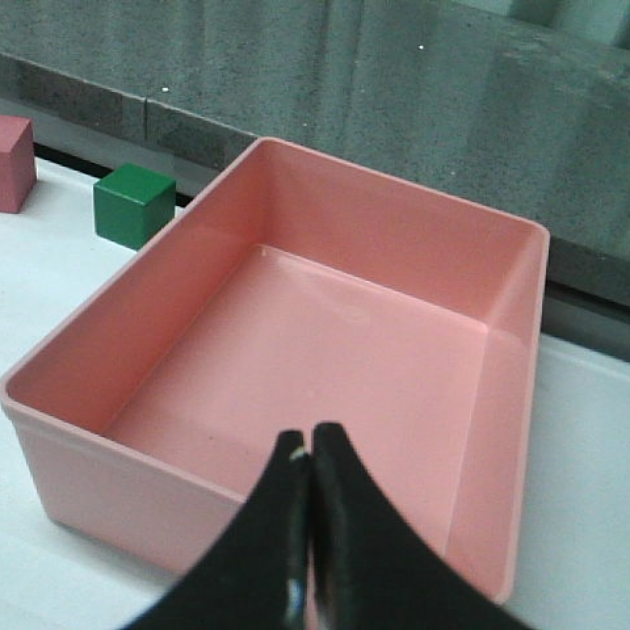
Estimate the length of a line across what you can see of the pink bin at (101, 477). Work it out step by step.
True size ≈ 25.8 cm
Opposite edges: (47, 337), (534, 387)
Size in pixels = √((534 - 47)² + (387 - 337)²) = 490 px
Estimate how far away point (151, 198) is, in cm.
52.3
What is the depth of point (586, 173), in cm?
60.8
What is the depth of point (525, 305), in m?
0.449
